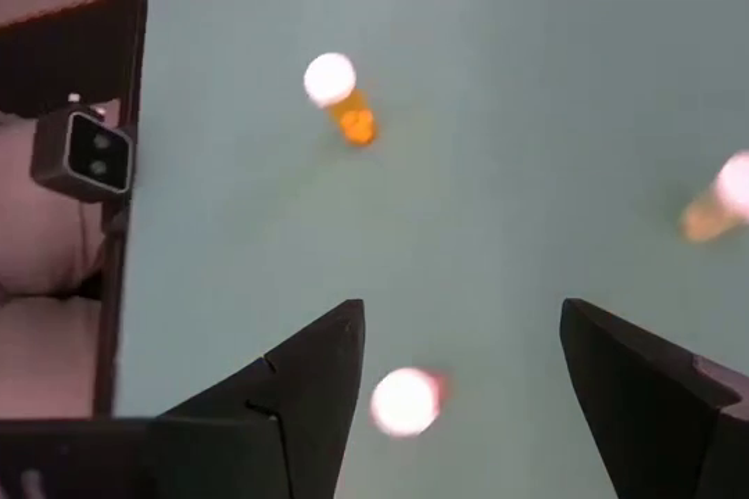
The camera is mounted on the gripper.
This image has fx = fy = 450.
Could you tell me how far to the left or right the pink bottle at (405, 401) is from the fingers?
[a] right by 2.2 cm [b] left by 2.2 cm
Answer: [b]
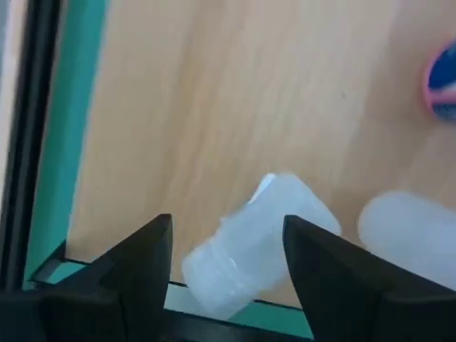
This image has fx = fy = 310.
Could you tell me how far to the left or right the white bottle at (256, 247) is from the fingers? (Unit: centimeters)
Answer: Right by 1.4 cm.
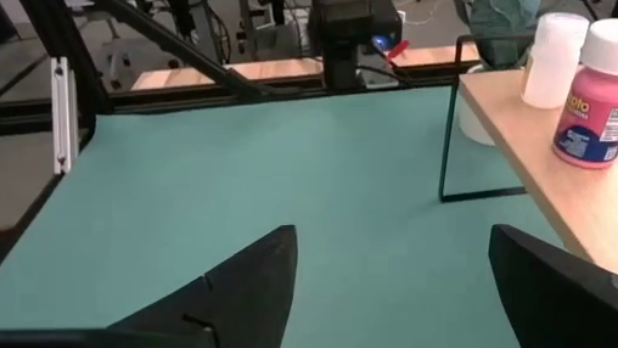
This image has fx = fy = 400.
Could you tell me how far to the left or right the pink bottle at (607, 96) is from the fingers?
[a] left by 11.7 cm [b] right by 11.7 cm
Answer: [b]
